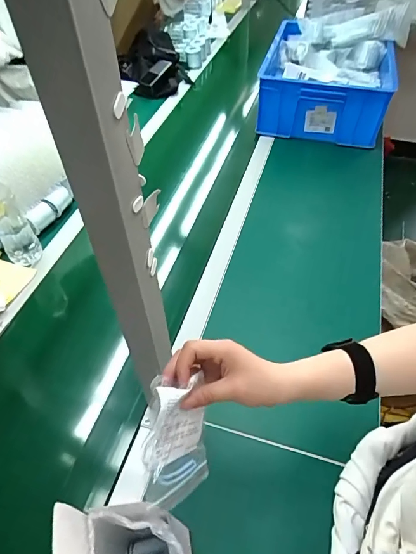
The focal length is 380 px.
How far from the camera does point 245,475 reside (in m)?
0.54

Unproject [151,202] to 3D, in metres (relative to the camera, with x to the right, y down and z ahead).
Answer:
(-0.049, -0.066, 0.334)

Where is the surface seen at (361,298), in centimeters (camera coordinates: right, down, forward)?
(42.2, 5.8, 103.8)

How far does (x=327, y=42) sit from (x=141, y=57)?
24.20 inches

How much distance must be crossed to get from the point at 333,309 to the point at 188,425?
78.1 centimetres

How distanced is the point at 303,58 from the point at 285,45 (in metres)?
0.07

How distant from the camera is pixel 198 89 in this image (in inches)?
54.92

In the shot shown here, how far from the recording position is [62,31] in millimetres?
193

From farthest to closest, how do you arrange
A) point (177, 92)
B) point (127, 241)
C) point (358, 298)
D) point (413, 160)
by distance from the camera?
point (413, 160)
point (177, 92)
point (358, 298)
point (127, 241)

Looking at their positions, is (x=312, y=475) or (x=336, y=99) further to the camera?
(x=336, y=99)

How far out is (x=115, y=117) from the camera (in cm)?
24.3

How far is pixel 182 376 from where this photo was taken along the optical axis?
1.138ft

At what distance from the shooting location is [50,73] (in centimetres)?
21.4

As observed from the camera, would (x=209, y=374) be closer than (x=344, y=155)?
Yes

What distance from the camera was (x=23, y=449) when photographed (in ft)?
2.53

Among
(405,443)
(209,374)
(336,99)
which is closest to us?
(209,374)

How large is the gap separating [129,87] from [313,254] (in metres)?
0.76

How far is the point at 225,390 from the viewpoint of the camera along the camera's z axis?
35.2 centimetres

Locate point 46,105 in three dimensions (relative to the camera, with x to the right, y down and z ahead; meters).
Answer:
(-0.099, -0.105, 0.231)

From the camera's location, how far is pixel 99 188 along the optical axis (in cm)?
27.4

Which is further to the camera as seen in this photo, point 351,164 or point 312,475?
point 351,164

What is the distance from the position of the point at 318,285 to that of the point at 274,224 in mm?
209
